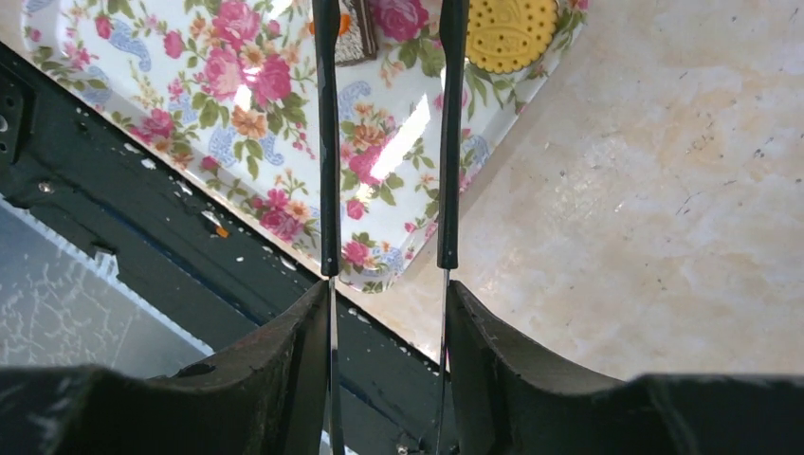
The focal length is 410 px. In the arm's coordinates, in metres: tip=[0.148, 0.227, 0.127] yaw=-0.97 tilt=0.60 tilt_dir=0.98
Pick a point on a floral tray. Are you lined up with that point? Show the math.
Floral tray: pixel (191, 68)
Spot straight below the gripper: (436, 213)
Gap right in the image ≈ -0.161 m
Gap up in the image ≈ 0.083 m
Image right, in the arm's axes = (cos(yaw), sin(yaw)) = (cos(-0.97), sin(-0.97)) = (0.565, -0.825)
Image up, in the arm's axes = (-sin(yaw), cos(yaw)) = (0.825, 0.565)
Move = gap right × image right + gap up × image up = -0.161 × (0.565, -0.825) + 0.083 × (0.825, 0.565) = (-0.022, 0.180) m
New position = tip + move = (0.148, 0.227) + (-0.022, 0.180) = (0.126, 0.407) m
Length of the move = √((-0.022)² + 0.180²) = 0.181 m
Lined up (within 0.02 m)? 0.181 ≥ 0.02, so no
